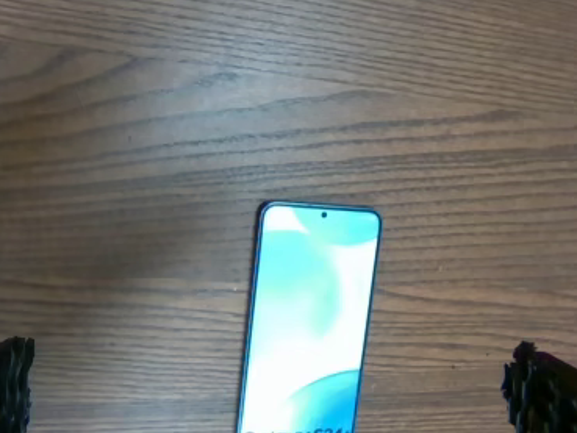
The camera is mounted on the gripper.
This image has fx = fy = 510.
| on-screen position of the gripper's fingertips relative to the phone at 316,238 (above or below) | Below. |
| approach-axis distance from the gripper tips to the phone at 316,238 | 18 cm. |
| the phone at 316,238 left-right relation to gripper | Right. |
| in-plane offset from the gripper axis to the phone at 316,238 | Right: 2 cm; down: 8 cm. |
